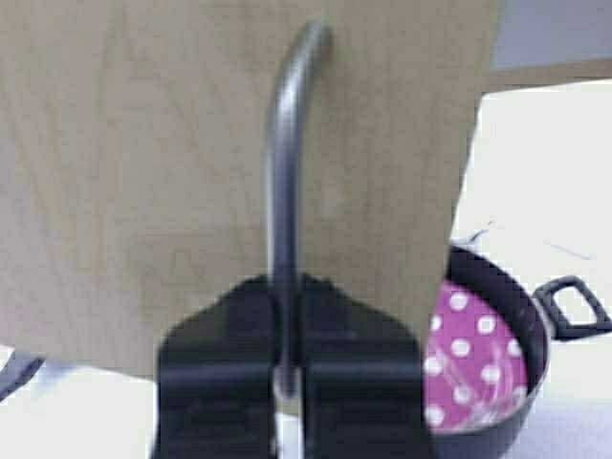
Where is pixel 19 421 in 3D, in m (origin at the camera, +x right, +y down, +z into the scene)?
(-0.270, 0.166, 0.598)

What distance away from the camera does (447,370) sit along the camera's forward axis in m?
0.59

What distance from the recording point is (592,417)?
2.030 feet

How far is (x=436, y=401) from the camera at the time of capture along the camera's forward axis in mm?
565

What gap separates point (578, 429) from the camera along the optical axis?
1.992 feet

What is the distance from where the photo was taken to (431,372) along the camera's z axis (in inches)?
23.00

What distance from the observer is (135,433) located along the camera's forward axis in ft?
1.94

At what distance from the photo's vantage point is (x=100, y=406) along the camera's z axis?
2.008 feet

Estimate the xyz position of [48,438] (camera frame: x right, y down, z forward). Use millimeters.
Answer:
(-238, 179, 585)

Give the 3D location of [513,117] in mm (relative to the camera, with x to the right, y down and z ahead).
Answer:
(289, -179, 894)

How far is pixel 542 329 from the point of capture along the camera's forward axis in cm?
54.5

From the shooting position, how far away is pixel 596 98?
92.8 centimetres
